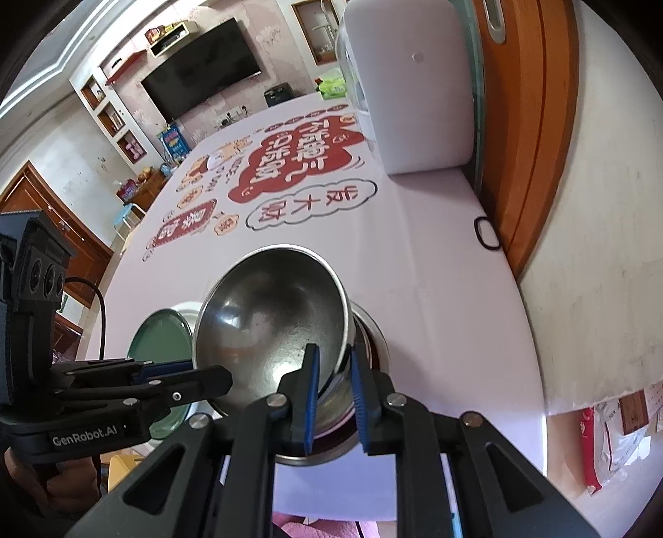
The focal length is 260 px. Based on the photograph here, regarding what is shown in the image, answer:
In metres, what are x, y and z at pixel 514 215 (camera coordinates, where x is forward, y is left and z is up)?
(0.207, -0.189, 0.072)

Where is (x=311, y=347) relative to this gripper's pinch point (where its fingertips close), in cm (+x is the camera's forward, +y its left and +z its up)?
(-1.4, 1.1, 0.8)

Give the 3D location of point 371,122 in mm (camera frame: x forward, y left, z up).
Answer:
(268, -48, 205)

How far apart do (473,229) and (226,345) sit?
28.9cm

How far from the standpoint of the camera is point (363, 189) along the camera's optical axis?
1.187 feet

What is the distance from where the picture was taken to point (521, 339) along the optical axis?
7.49 inches

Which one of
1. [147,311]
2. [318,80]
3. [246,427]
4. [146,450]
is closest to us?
[246,427]

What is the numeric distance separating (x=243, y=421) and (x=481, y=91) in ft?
1.27

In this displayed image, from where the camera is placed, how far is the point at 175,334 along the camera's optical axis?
10.67 inches

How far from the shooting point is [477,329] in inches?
8.34

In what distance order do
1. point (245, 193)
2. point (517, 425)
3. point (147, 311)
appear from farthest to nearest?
point (245, 193), point (147, 311), point (517, 425)

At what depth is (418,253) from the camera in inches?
10.81

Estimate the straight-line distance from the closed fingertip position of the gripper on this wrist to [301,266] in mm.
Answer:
59

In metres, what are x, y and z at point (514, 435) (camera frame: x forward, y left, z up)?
(0.149, -0.158, -0.131)

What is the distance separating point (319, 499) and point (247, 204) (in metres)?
0.46

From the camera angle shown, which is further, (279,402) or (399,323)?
(399,323)

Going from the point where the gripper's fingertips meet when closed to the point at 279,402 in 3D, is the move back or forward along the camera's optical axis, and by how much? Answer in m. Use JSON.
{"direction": "back", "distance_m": 0.053}

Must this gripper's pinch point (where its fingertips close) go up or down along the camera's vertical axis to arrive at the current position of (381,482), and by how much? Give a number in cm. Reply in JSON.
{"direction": "down", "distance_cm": 13.3}

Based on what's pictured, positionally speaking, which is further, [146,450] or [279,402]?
[146,450]

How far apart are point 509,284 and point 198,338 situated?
28.9 centimetres

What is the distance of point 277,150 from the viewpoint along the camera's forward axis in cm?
53.7

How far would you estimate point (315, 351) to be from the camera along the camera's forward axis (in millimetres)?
113

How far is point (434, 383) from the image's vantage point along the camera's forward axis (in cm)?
20.1

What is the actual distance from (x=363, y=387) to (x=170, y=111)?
109.96 inches

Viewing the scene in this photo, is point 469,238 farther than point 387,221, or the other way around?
point 387,221

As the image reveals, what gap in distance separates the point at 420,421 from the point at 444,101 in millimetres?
329

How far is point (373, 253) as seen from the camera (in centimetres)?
29.3
